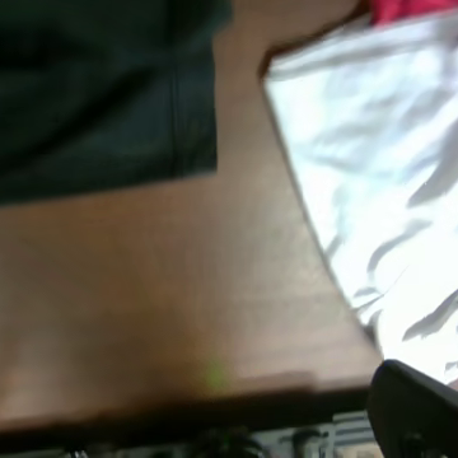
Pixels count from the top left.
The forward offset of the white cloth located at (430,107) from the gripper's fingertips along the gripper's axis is 14.4 centimetres.
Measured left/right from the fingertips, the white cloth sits 12.8 centimetres to the right.
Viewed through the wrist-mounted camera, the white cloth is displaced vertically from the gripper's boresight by 4.0 centimetres up.
